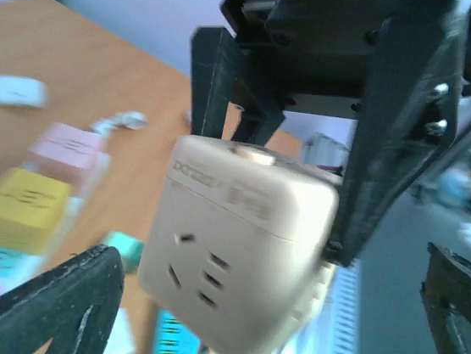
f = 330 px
To line up with the teal power strip at 174,339, the gripper must shift left.
The picture puts the cube at 32,197 at a depth of 337 millimeters.
The lateral shift required before the jaws line up with the cube at 32,197 is 246 millimeters left.
